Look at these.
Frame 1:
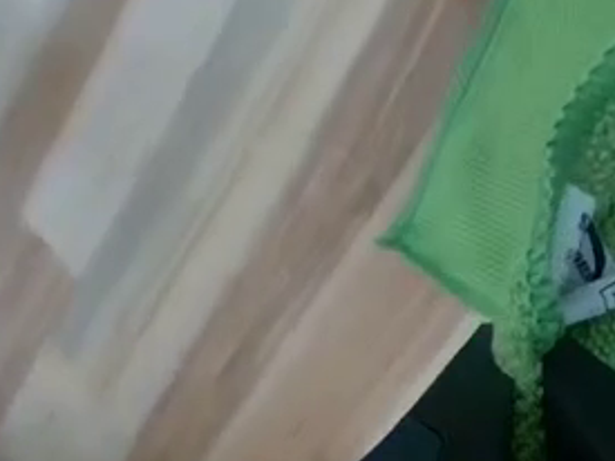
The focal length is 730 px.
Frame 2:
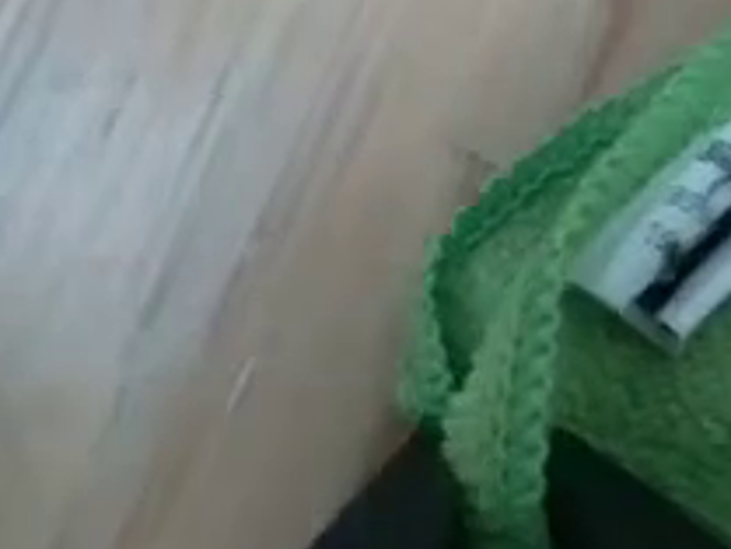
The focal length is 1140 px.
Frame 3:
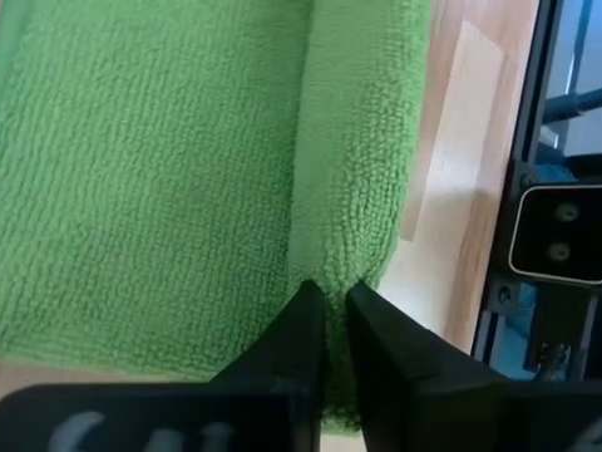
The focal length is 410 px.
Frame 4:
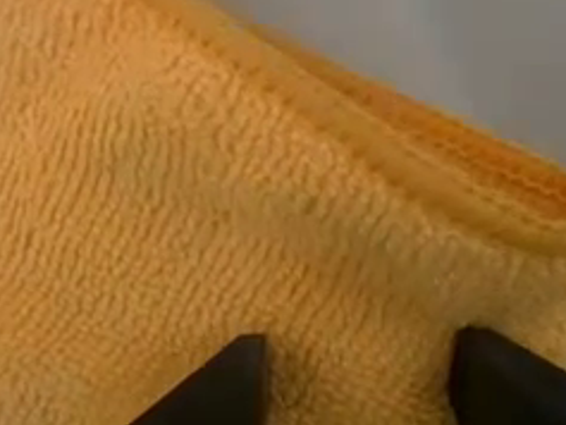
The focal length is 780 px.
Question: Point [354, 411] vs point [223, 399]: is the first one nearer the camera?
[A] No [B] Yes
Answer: [A] No

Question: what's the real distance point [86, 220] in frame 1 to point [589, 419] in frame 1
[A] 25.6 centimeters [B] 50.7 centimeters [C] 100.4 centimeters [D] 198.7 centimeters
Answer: [A] 25.6 centimeters

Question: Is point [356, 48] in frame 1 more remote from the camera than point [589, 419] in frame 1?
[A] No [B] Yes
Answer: [B] Yes

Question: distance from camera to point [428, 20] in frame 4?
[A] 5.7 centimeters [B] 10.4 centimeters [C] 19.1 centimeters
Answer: [B] 10.4 centimeters

